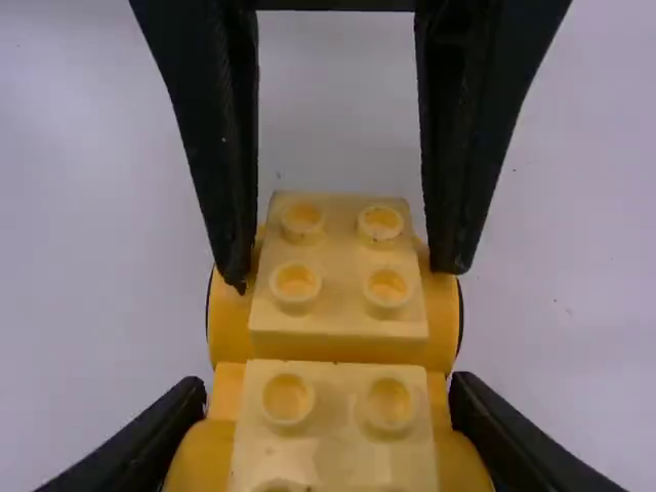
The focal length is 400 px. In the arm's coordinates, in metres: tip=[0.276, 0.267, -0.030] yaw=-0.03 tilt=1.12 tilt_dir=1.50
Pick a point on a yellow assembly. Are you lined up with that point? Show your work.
Yellow assembly: at (340, 318)
Going straight down, the gripper lands at: (332, 398)
Offset right in the image ~ 0.000 m
Offset up in the image ~ 0.003 m
Image right, in the arm's axes = (cos(yaw), sin(yaw)) = (cos(-0.03), sin(-0.03)) = (1.000, -0.030)
Image up, in the arm's axes = (-sin(yaw), cos(yaw)) = (0.030, 1.000)
Move = offset right * image right + offset up * image up = 0.000 * (1.000, -0.030) + 0.003 * (0.030, 1.000) = (0.000, 0.003) m
New position = tip + move = (0.276, 0.267) + (0.000, 0.003) = (0.276, 0.270) m
Length of the move = sqrt(0.000**2 + 0.003**2) = 0.003 m
Lined up (within 0.02 m)? 0.003 < 0.02, so yes
